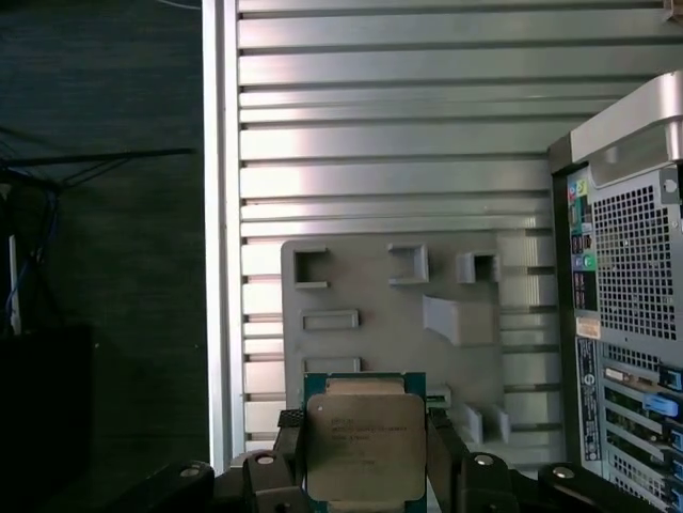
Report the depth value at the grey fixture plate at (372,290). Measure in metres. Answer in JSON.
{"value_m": 0.426}

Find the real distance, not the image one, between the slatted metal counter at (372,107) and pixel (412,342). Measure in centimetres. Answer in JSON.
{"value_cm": 24.5}

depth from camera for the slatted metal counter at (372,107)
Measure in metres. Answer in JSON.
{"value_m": 0.442}

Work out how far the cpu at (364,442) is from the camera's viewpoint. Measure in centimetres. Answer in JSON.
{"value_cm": 15.1}

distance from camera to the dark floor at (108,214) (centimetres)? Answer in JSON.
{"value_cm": 128.8}

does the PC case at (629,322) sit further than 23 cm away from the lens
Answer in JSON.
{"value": true}

